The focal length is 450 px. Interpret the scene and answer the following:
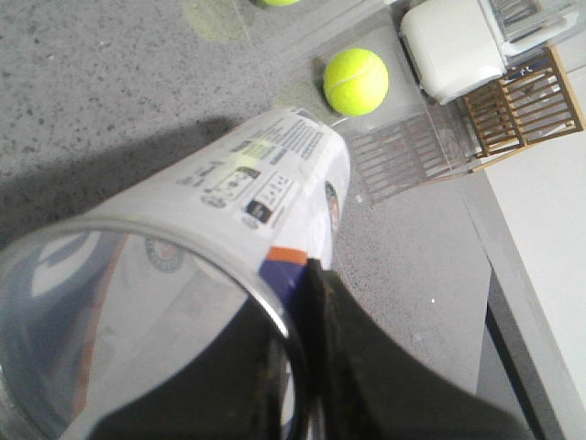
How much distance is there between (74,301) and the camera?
13.7 centimetres

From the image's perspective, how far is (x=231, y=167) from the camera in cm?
13.4

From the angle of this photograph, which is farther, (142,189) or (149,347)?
(149,347)

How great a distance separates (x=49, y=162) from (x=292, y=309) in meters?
0.12

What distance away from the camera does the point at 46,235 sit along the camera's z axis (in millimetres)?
99

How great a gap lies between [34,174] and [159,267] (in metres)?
0.06

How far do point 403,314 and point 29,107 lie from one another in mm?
352

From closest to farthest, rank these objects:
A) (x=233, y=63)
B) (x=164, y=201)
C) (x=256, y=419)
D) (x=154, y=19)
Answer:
(x=256, y=419) < (x=164, y=201) < (x=154, y=19) < (x=233, y=63)

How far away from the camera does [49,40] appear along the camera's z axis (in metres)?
0.19

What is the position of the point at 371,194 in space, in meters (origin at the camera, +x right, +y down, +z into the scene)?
(0.080, -0.025, 0.452)

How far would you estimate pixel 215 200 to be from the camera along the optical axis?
112 mm

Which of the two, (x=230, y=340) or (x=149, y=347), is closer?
(x=230, y=340)

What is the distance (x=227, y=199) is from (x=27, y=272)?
0.182 ft

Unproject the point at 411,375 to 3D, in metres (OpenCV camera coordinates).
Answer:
(0.018, 0.024, 0.071)

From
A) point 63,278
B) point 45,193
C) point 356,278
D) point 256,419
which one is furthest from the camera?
point 356,278

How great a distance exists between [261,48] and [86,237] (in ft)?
0.82

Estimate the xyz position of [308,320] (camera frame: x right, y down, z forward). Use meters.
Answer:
(0.004, 0.023, 0.106)

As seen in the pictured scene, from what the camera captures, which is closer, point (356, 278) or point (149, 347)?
point (149, 347)

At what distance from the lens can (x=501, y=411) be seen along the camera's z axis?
62 millimetres

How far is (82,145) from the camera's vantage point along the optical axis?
187mm

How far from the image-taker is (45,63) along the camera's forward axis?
0.18 m

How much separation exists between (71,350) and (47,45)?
0.415 ft

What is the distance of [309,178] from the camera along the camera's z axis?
6.10 inches
